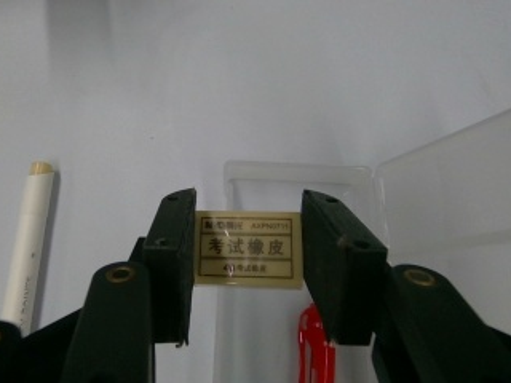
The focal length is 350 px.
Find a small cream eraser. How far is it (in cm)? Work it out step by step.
Location: (248, 256)
Edge pixels: (248, 284), (250, 212)
Apparent span = √((250 − 248)² + (284 − 212)²) = 72 px
Actual span ≈ 1.7 cm
Depth = focal length × actual span ÷ apparent span = 350 × 1.7 ÷ 72 = 8.3 cm
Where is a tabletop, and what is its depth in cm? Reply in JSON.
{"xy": [114, 78], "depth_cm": 20.9}
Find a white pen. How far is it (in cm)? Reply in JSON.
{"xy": [29, 240], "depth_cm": 16.7}
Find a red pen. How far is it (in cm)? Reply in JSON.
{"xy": [312, 348], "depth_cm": 15.1}
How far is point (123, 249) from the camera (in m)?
0.17
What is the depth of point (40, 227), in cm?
17.2
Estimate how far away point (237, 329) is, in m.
0.16
